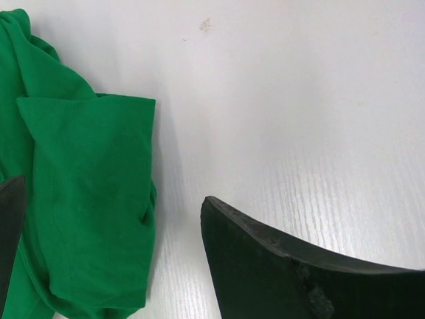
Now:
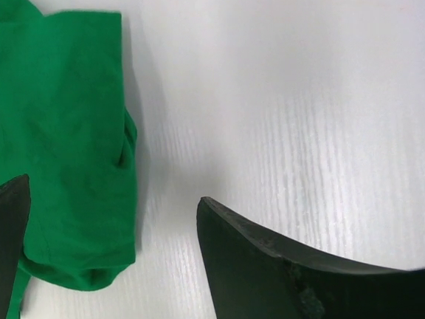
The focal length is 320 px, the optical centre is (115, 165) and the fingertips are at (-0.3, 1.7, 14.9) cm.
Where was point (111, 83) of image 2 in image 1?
[143, 155]
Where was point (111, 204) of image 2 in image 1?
[132, 253]
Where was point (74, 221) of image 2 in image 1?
[100, 265]
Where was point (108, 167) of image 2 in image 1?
[135, 223]
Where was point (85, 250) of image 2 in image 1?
[104, 291]
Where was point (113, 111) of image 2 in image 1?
[143, 176]
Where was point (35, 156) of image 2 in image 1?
[78, 207]
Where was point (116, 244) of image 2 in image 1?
[132, 288]
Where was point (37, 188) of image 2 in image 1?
[73, 232]
